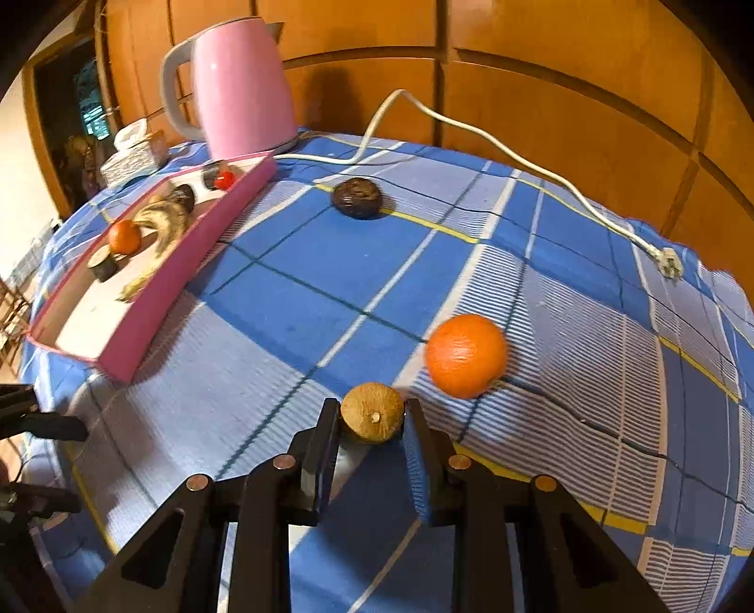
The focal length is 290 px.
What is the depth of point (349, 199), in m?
0.218
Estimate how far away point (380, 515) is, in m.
0.099
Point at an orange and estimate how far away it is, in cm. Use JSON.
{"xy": [465, 356], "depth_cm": 11.1}
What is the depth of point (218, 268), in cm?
18.8
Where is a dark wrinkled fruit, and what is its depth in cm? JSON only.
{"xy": [357, 197], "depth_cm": 21.7}
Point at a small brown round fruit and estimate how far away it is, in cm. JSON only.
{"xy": [372, 413], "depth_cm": 10.6}
